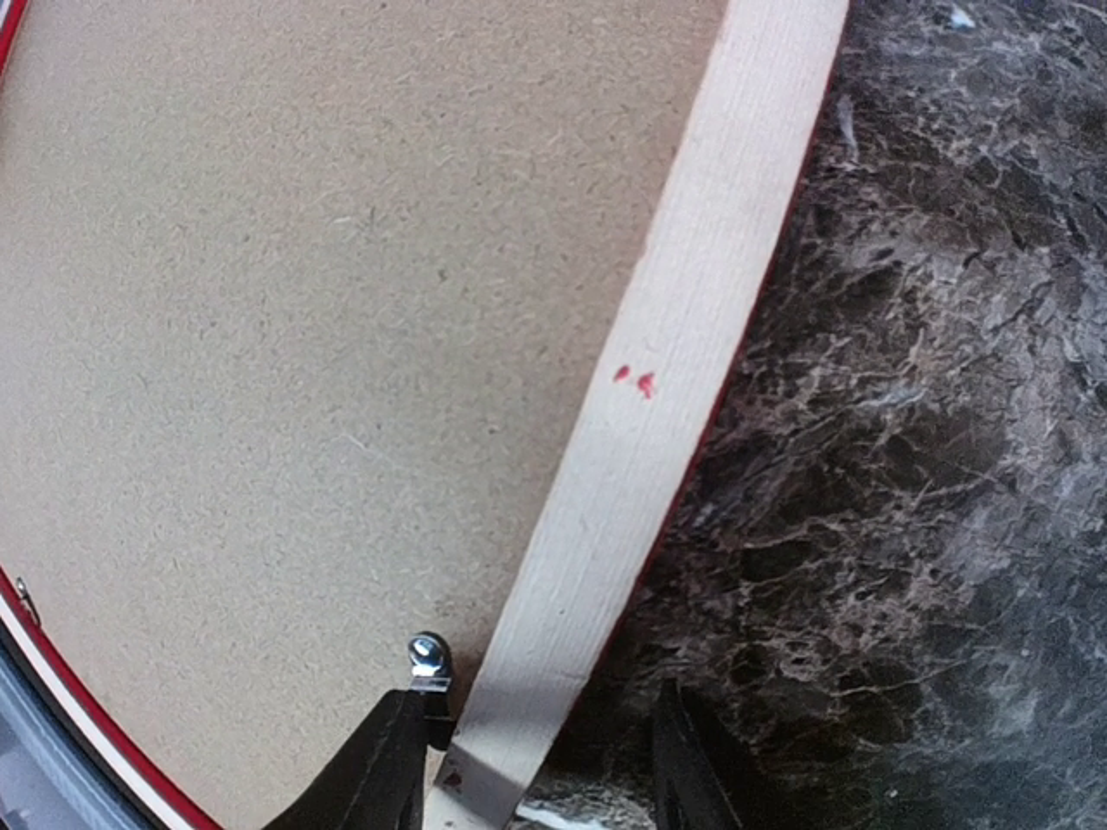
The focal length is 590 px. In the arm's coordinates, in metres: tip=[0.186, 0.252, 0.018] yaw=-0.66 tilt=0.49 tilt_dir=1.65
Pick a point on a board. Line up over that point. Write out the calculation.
Board: at (685, 310)
Where the gripper would land: (540, 716)
Offset right in the image ≈ 0.023 m
Offset up in the image ≈ 0.066 m
Image right, in the arm's axes = (cos(yaw), sin(yaw)) = (cos(-0.66), sin(-0.66)) = (0.790, -0.613)
Image up, in the arm's axes = (-sin(yaw), cos(yaw)) = (0.613, 0.790)
Move = offset right * image right + offset up * image up = 0.023 * (0.790, -0.613) + 0.066 * (0.613, 0.790) = (0.059, 0.038) m
Target = tip + move = (0.186, 0.252) + (0.059, 0.038) = (0.245, 0.290) m
Distance to move = sqrt(0.059^2 + 0.038^2) = 0.070 m
Lined up to begin with (within 0.02 m)? 0.070 >= 0.02, so no
